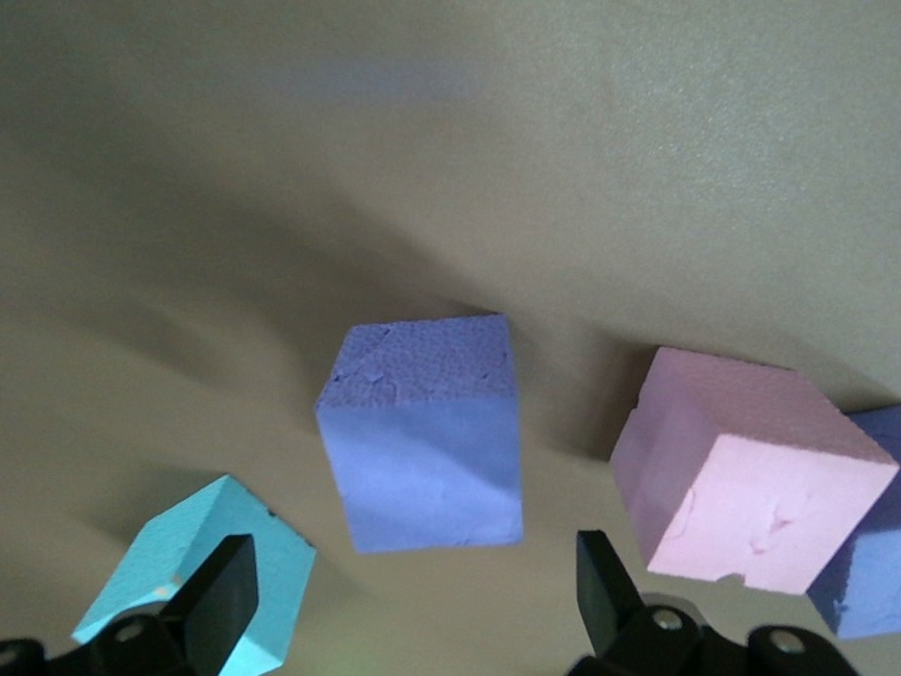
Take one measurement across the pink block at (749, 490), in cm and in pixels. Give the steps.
Real span ≈ 8.0 cm
Endpoints: (733, 575), (774, 368)
Apparent span = sqrt((774 - 733)^2 + (575 - 368)^2) = 211 px
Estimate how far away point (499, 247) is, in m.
0.196
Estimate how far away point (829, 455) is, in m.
0.165
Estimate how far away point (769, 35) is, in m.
0.164
